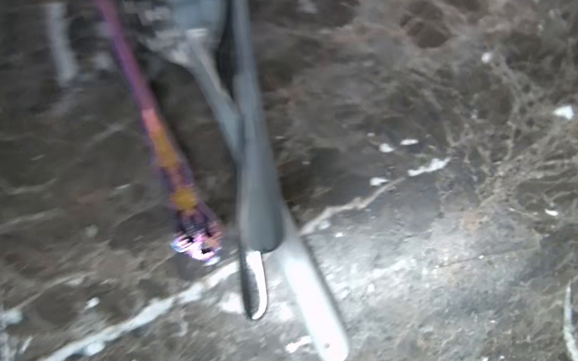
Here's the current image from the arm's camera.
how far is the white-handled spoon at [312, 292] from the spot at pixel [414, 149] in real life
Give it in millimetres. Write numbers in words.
seventy-one millimetres
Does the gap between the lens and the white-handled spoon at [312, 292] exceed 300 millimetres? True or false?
false
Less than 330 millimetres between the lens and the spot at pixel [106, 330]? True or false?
true
